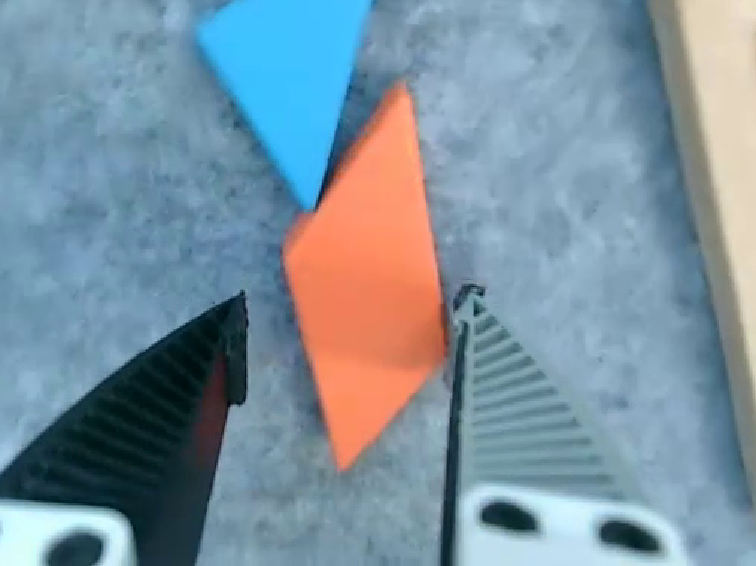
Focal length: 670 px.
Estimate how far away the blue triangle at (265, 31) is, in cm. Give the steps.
True span ≈ 2.2 cm
Edge pixels: (211, 16), (353, 56)
Apparent span = √((353 − 211)² + (56 − 16)²) = 148 px
Distance from the camera = focal length × true span / apparent span = 670 × 2.2 / 148 = 10.0 cm
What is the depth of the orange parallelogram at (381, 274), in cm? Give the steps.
True span ≈ 2.5 cm
Edge pixels: (291, 289), (437, 265)
Apparent span = √((437 − 291)² + (289 − 265)²) = 148 px
Distance from the camera = focal length × true span / apparent span = 670 × 2.5 / 148 = 11.3 cm
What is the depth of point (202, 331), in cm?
11.3
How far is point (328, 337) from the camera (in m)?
0.12
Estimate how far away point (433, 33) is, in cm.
10.6
